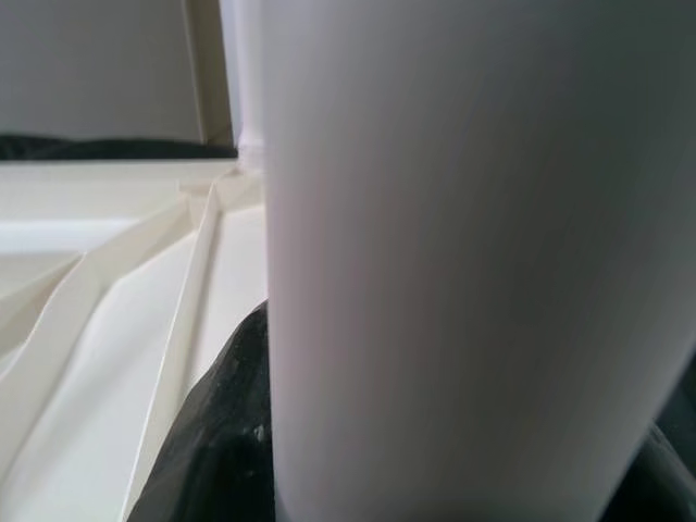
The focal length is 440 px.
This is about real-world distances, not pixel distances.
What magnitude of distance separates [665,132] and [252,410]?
0.060 meters

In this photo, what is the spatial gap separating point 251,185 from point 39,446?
0.234 metres

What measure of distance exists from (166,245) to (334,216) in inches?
12.52

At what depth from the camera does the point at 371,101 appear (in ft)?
0.152

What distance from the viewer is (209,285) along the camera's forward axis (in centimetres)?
28.6

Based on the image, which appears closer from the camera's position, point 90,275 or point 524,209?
point 524,209

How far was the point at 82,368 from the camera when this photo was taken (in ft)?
0.762

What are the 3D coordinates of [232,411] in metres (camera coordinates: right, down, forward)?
(-0.016, 0.023, 0.062)

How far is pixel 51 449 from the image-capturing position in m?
0.190

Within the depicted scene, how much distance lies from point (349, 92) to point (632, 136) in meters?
0.030

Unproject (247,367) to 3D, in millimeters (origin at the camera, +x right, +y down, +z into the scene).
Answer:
(-15, 18, 69)

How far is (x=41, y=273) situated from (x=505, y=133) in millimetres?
341

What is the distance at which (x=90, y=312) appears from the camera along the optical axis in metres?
0.271

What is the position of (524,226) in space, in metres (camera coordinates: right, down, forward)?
(0.019, -0.003, 0.047)

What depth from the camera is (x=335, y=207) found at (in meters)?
0.052

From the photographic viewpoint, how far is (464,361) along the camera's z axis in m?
0.053

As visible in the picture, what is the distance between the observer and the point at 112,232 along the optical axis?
35.1cm

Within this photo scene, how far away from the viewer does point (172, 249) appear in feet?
1.109

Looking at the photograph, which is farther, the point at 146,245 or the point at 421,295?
the point at 146,245

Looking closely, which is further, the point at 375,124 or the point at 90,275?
the point at 90,275

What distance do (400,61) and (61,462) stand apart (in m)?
0.217
